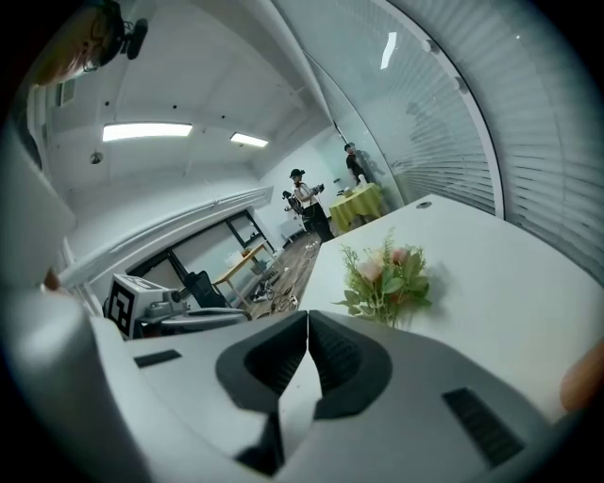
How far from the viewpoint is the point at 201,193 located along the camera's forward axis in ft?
8.208

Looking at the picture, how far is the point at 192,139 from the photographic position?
71.90 inches

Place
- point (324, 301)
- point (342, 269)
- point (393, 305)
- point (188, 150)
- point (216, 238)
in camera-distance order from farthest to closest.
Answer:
point (216, 238) → point (188, 150) → point (342, 269) → point (324, 301) → point (393, 305)

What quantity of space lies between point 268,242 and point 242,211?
1.128 meters

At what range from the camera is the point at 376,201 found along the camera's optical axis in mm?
1759

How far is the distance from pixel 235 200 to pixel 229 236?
2.796 feet

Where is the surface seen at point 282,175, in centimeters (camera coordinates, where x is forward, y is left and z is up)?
(402.2, 65.1, 189.6)

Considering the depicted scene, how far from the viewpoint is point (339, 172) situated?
11.567 ft

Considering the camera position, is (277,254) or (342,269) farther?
(277,254)

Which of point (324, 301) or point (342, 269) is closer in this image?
point (324, 301)

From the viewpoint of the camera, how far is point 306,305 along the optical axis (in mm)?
383

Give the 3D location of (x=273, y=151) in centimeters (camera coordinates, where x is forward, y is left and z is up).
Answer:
(379.0, 92.7, 261.2)

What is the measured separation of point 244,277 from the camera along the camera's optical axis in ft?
9.694

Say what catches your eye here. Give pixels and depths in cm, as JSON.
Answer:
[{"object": "flowers", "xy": [387, 278], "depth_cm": 19.4}]

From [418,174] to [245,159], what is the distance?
14.875 ft

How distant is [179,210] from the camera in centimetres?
182.1

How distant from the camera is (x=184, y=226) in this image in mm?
2136

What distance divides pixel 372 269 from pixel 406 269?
56 millimetres
